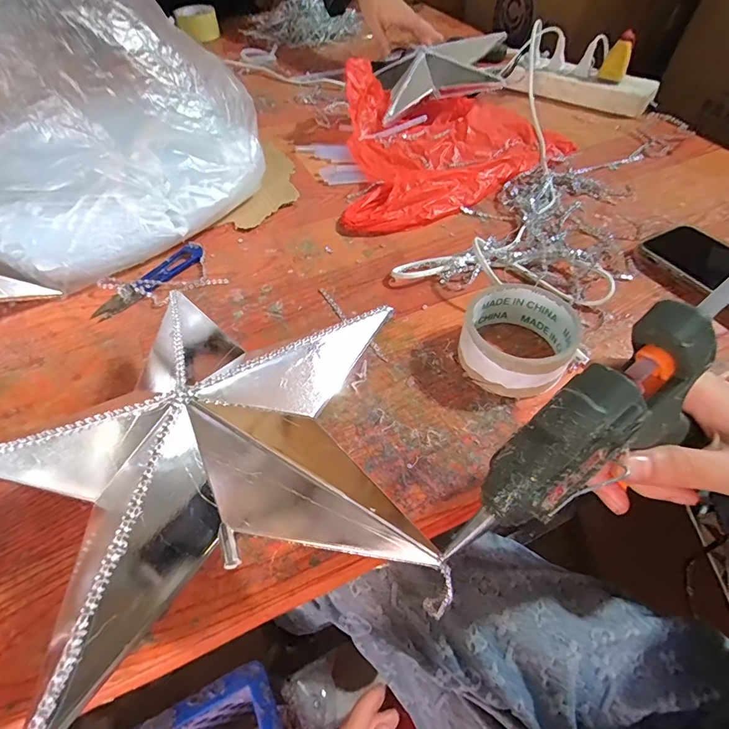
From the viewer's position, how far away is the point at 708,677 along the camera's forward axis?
0.313 m

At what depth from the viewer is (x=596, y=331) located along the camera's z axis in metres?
0.367

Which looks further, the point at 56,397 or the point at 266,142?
the point at 266,142

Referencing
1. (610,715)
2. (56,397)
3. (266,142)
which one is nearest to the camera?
(610,715)

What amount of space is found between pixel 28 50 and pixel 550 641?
23.17 inches

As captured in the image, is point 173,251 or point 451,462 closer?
point 451,462

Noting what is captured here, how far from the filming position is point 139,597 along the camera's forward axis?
0.174 metres

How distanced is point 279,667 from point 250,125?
0.756 m

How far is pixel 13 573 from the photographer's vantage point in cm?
25.8

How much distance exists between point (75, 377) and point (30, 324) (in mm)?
93

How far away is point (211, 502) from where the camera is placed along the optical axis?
196mm

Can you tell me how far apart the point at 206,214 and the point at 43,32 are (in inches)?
6.86

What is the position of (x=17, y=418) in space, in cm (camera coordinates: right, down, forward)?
(-26.7, 4.2, 32.5)

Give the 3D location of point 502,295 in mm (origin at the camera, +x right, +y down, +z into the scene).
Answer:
(114, -57, 350)

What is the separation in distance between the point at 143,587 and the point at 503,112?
28.75 inches

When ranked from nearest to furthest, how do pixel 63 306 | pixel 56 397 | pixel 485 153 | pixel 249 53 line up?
pixel 56 397 < pixel 63 306 < pixel 485 153 < pixel 249 53

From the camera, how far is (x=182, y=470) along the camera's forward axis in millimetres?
196

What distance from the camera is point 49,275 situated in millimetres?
393

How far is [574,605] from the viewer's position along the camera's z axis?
315mm

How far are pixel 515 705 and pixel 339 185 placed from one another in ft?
1.778

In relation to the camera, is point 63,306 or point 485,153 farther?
point 485,153

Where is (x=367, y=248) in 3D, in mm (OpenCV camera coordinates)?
(4, -124, 453)

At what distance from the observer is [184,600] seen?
9.64 inches
